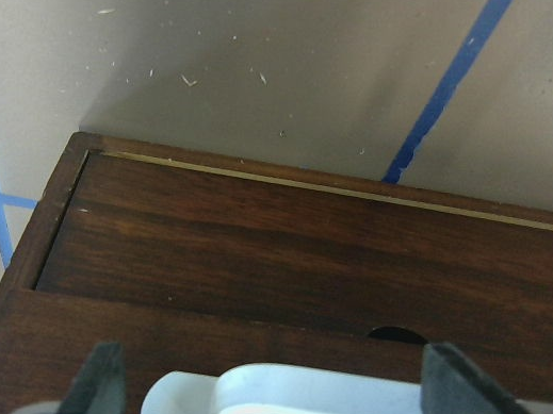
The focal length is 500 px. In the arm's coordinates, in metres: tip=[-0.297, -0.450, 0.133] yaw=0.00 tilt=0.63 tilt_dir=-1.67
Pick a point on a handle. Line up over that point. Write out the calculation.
Handle: pixel (276, 395)
Spot straight below the gripper: (272, 343)
Gap right in the image ≈ 0.002 m
Gap up in the image ≈ 0.003 m
Image right, in the arm's axes = (cos(yaw), sin(yaw)) = (cos(0.00), sin(0.00)) = (1.000, 0.000)
Image up, in the arm's axes = (-sin(yaw), cos(yaw)) = (0.000, 1.000)
Move = gap right × image right + gap up × image up = 0.002 × (1.000, 0.000) + 0.003 × (0.000, 1.000) = (0.002, 0.003) m
Goal = tip + move = (-0.297, -0.450) + (0.002, 0.003) = (-0.295, -0.447) m
Length of the move = √(0.002² + 0.003²) = 0.004 m
Lined up before the move (within 0.02 m)? 0.004 < 0.02, so yes
